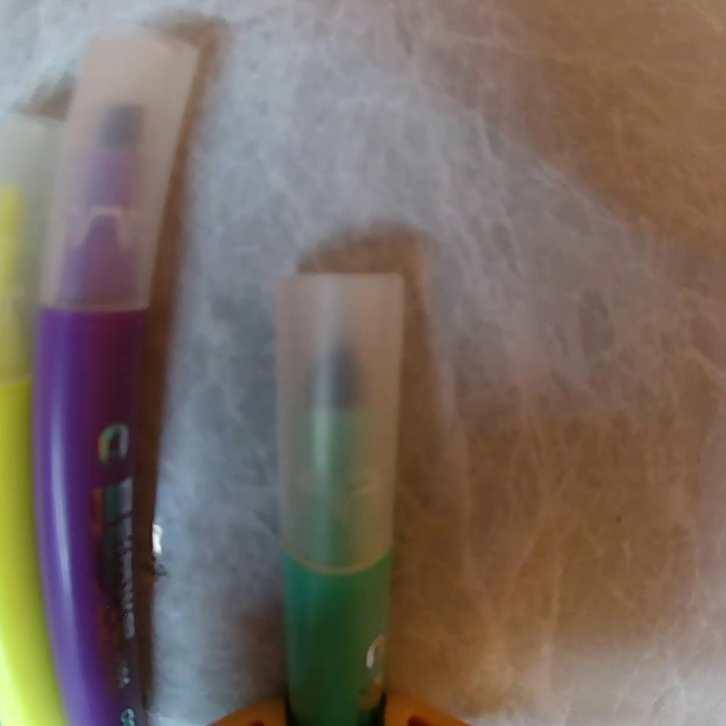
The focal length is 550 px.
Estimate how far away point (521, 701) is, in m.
0.092
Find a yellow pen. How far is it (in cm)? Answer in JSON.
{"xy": [10, 157], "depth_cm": 6.1}
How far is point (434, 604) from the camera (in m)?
0.085
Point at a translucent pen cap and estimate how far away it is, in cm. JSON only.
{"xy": [339, 324], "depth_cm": 6.2}
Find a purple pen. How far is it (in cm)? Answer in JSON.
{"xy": [135, 82], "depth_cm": 5.9}
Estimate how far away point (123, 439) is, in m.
0.068
